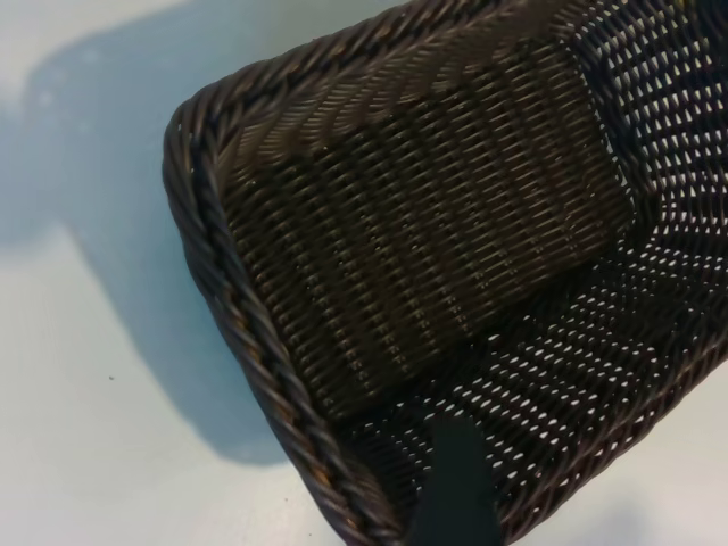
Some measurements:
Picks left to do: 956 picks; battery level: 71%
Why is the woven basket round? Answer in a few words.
It isn't round; it's rectangular.
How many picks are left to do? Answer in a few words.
956 picks
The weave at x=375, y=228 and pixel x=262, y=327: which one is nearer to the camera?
Pixel x=262, y=327
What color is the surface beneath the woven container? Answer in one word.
White
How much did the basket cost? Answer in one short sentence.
I can't tell the basket's price from the photo.
